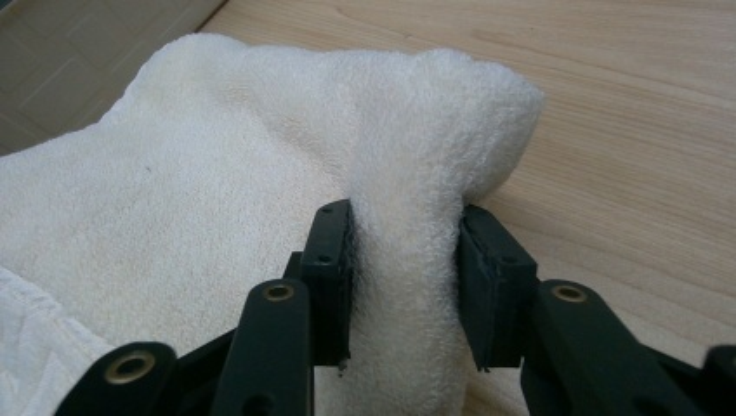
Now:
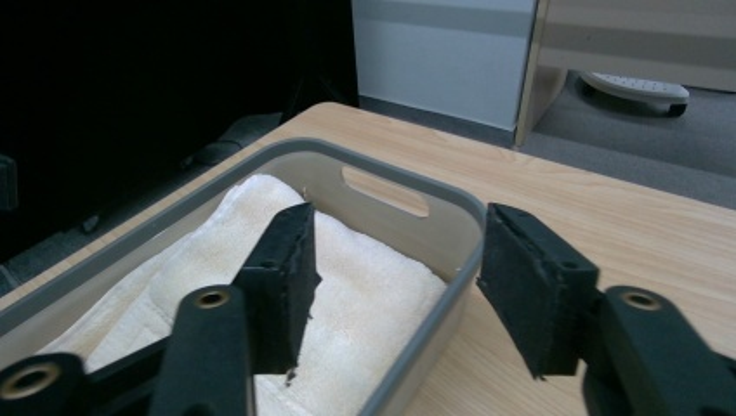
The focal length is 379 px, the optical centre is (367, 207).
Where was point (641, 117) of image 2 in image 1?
out of view
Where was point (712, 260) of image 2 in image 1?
out of view
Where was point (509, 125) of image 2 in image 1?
out of view
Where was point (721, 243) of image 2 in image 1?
out of view
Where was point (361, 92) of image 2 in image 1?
out of view
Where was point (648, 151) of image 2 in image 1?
out of view
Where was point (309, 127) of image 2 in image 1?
out of view
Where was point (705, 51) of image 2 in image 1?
out of view
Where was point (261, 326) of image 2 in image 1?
on the gripper
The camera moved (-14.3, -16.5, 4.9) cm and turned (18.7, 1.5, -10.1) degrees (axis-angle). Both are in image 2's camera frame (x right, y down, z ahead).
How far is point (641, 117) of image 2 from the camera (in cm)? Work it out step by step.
Match in image 1: out of view, so can't triangulate
Depth by eye ≈ 148.6 cm
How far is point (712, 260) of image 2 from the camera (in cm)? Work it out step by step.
Match in image 1: out of view, so can't triangulate
Depth by eye ≈ 28.7 cm
